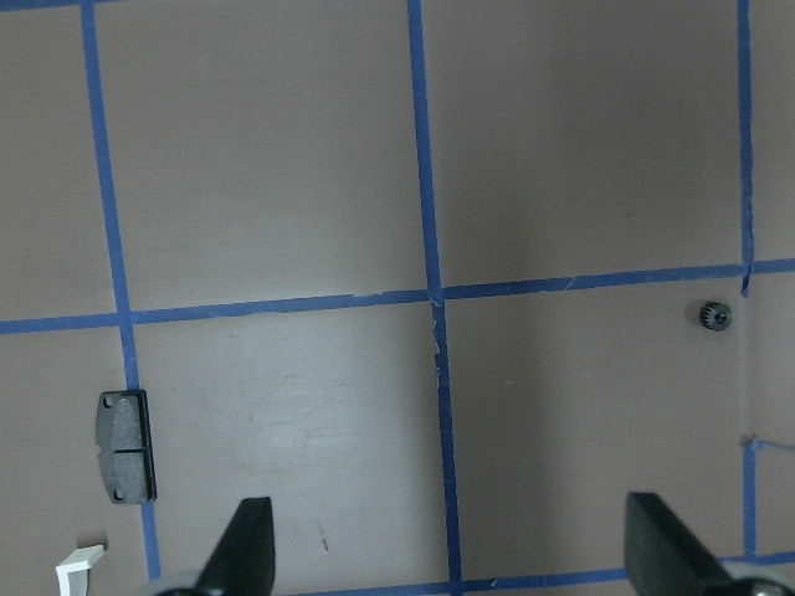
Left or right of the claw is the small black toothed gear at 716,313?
Right
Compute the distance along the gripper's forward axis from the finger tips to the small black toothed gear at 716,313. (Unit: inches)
Approx. 11.4 in
